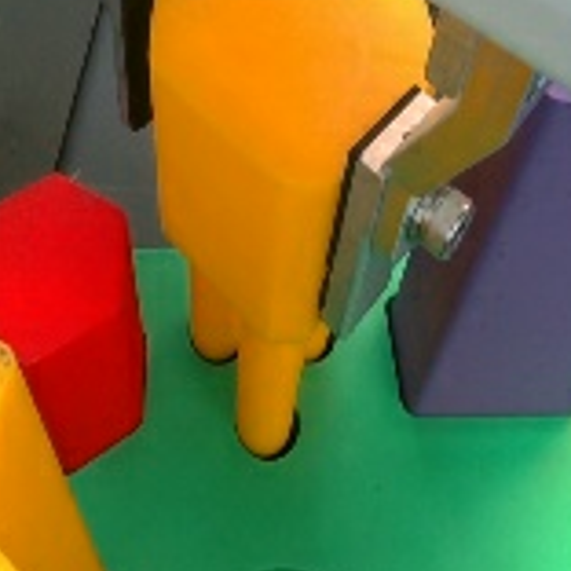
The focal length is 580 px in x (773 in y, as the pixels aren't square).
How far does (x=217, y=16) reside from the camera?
0.442 feet

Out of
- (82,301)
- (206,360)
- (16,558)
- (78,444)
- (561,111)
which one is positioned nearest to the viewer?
(16,558)

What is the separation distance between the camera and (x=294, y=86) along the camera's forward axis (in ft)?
0.408

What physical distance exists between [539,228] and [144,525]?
4.94 inches

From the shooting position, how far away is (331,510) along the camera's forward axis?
0.182m

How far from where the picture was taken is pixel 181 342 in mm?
204

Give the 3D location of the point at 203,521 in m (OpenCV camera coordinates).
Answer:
(-0.026, 0.055, 0.175)

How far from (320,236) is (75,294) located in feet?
0.228

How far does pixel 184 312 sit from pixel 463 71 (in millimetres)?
136

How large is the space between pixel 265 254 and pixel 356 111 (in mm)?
30

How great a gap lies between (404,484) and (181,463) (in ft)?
0.235

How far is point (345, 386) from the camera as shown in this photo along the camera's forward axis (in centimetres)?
20.3

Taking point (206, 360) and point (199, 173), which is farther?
point (206, 360)

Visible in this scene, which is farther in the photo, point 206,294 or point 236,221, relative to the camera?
point 206,294

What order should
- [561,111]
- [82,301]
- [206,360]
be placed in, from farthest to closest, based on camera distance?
[206,360], [82,301], [561,111]

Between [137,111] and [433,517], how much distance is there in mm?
129

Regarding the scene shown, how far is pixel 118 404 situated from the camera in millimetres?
172

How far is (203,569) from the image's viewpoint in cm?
16.9

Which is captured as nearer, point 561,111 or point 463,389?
point 561,111

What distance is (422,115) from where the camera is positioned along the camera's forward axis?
11.6 centimetres

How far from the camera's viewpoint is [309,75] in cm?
12.7

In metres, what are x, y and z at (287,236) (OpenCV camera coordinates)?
(0.000, -0.008, 0.123)

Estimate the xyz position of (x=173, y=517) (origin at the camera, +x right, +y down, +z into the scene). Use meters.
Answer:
(-0.035, 0.054, 0.175)
